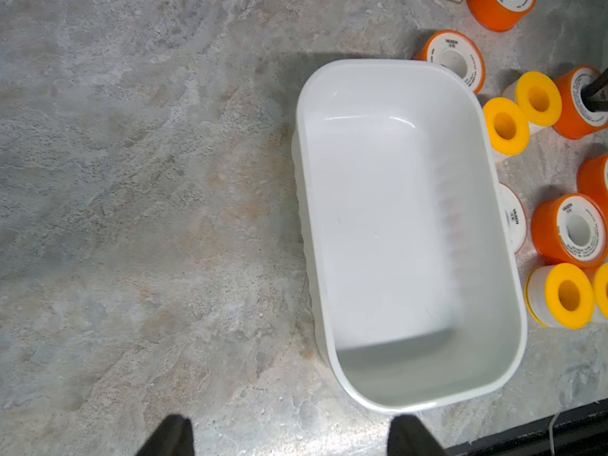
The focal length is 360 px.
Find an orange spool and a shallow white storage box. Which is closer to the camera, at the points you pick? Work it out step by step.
Orange spool: at (569, 225), depth ≈ 37.1 cm
Shallow white storage box: at (412, 271), depth ≈ 32.5 cm
Compare the depths: 32.5 < 37.1
Closer: shallow white storage box
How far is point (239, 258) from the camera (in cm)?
29.6
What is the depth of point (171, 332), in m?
0.28
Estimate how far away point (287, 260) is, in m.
0.30
